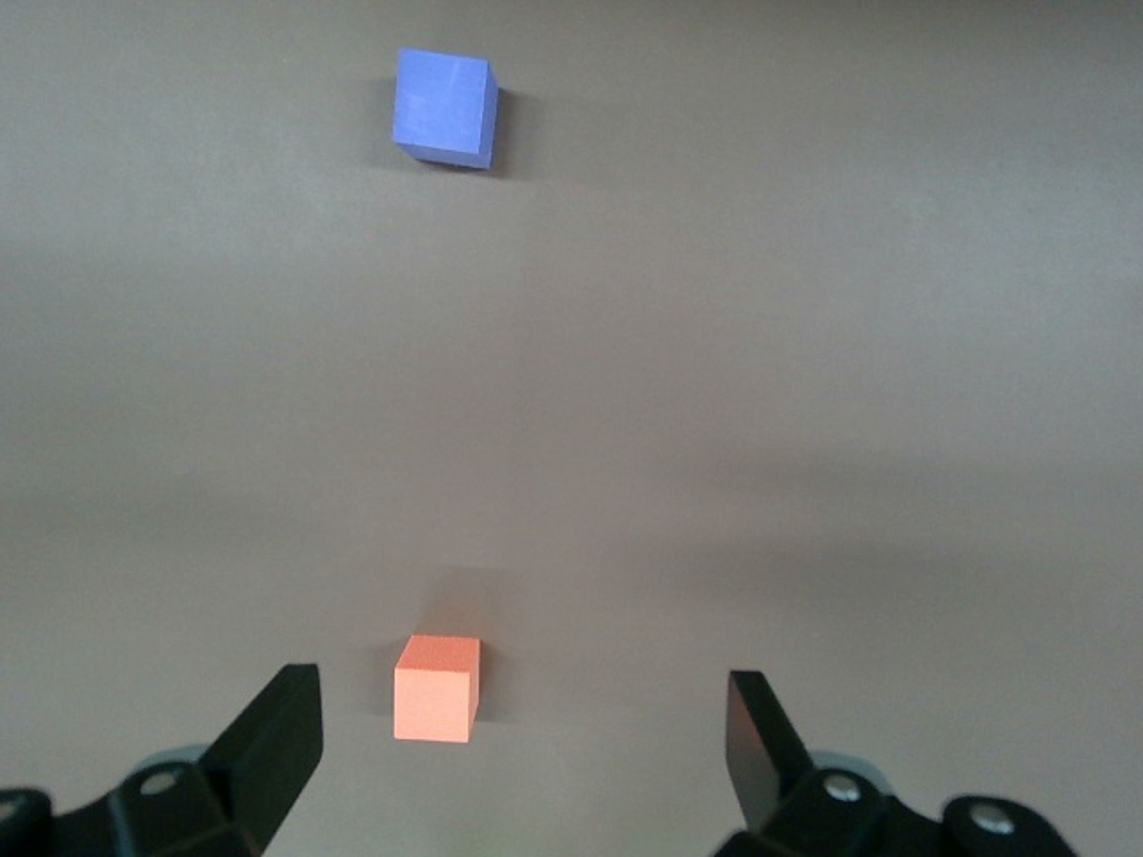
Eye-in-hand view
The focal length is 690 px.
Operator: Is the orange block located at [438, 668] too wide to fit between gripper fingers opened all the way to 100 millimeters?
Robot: No.
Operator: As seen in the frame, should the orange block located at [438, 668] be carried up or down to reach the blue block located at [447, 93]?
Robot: Up.
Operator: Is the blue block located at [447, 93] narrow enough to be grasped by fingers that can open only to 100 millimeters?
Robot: Yes.
